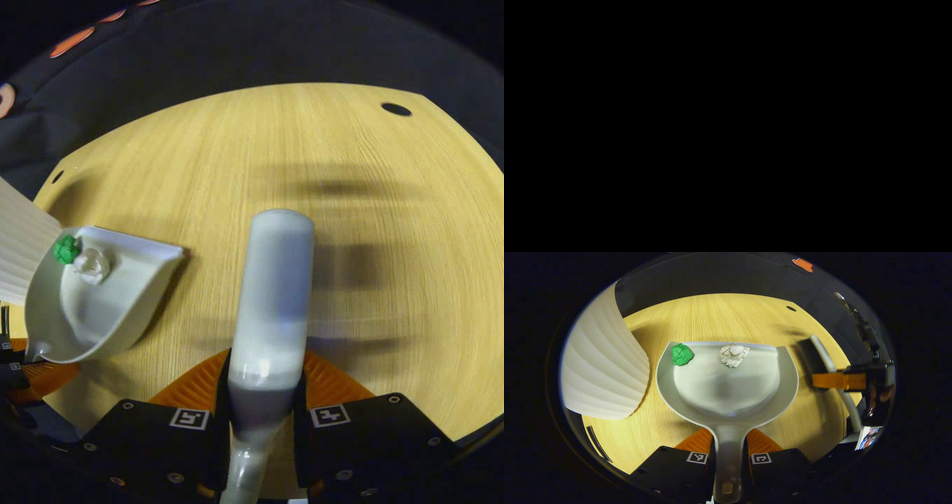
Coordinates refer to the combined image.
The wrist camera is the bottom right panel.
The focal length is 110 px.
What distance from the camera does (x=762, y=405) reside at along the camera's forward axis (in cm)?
16.1

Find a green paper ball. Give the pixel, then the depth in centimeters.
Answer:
[681, 354], 16.7 centimeters

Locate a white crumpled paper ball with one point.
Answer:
(733,354)

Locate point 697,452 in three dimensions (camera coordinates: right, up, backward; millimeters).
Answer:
(-26, -72, -76)

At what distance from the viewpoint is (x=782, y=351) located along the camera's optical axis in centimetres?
18.3

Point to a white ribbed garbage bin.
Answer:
(603, 370)

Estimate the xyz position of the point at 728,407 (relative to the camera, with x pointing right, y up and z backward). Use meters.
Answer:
(0.001, -0.047, -0.162)

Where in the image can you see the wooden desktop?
(720, 315)

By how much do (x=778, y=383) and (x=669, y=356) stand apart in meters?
0.187

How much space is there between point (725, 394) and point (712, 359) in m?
0.069

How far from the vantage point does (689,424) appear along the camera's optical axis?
0.169 m

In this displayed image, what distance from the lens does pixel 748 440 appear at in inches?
3.80

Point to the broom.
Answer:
(819, 357)

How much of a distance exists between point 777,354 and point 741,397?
0.112 m

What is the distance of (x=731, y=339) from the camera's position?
246 mm

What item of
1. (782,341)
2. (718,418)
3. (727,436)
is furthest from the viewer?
(782,341)

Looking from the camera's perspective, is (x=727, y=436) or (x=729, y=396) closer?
(x=727, y=436)

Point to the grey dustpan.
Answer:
[728,392]

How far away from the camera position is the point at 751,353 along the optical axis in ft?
0.627

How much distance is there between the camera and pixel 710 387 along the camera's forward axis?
17.3 cm

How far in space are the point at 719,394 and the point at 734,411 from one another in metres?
0.036

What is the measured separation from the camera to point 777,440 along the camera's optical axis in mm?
163

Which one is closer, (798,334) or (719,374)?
(719,374)
